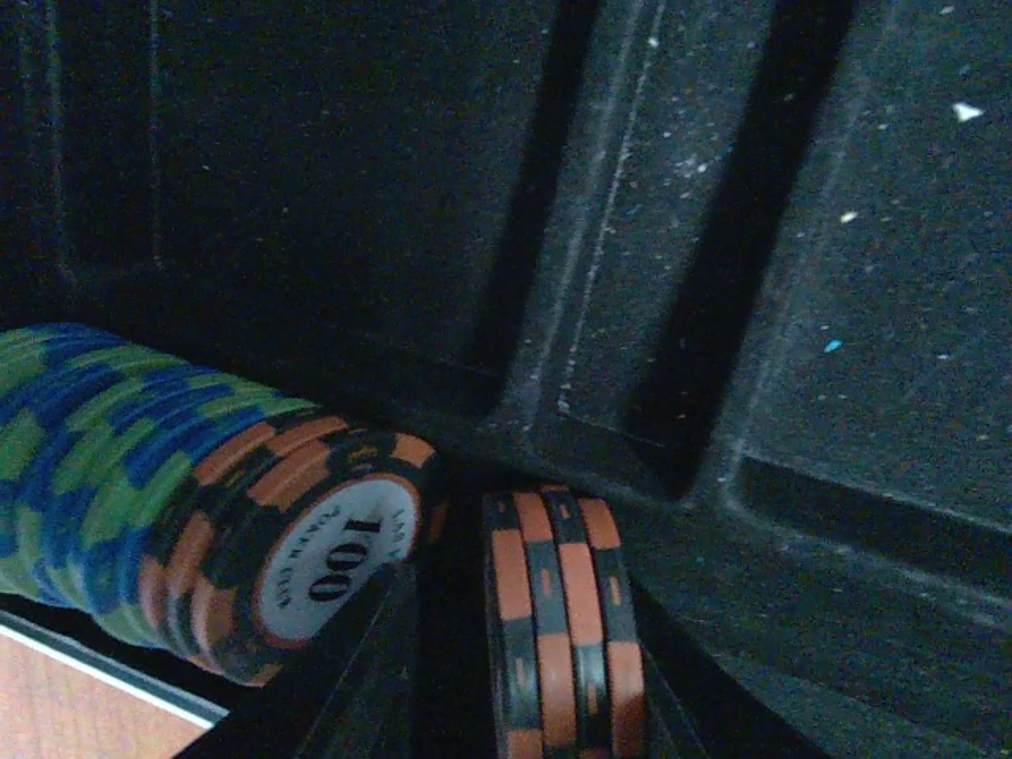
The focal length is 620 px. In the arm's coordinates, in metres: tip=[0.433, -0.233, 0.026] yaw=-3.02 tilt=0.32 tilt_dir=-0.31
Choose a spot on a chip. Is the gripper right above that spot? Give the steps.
Chip: at (342, 509)
Going straight down, the gripper lands at: (504, 605)
Error right in the picture ~ -0.017 m
Error up in the picture ~ 0.022 m
Picture right, in the arm's axes = (cos(yaw), sin(yaw)) = (cos(-3.02), sin(-3.02)) = (-0.993, -0.121)
Picture up, in the arm's axes = (-sin(yaw), cos(yaw)) = (0.121, -0.993)
Move = error right * picture right + error up * picture up = -0.017 * (-0.993, -0.121) + 0.022 * (0.121, -0.993) = (0.020, -0.020) m
Goal = tip + move = (0.433, -0.233) + (0.020, -0.020) = (0.453, -0.253) m
Distance to move = sqrt(0.020**2 + (-0.020)**2) = 0.028 m
Lined up (within 0.02 m)? 0.028 >= 0.02, so no
